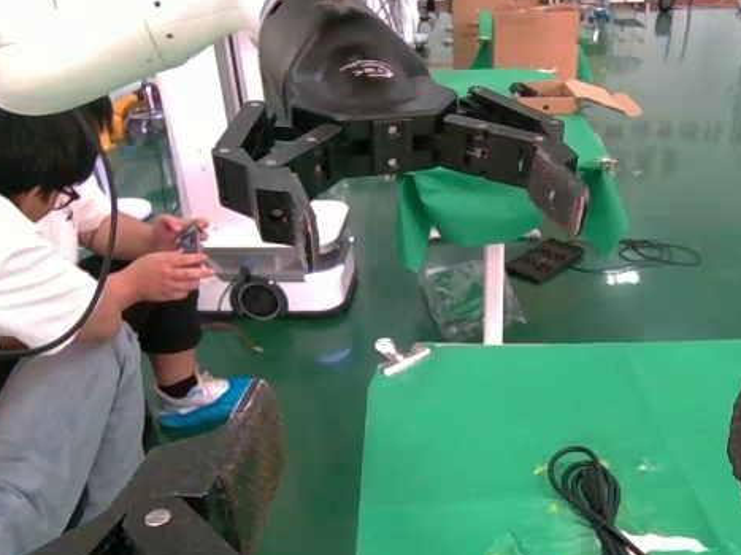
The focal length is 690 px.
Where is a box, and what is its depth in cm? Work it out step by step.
Position in the image: (535, 30)
Edge pixels: (495, 42), (578, 42)
Apparent size = 578 − 495 = 83 px
Actual size ≈ 31.2 cm
Distance from the camera = focal length × actual size ÷ apparent size = 690 × 31.2 ÷ 83 = 259.4 cm
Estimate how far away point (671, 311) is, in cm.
222.7
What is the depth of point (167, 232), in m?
1.310
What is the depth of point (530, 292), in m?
2.335
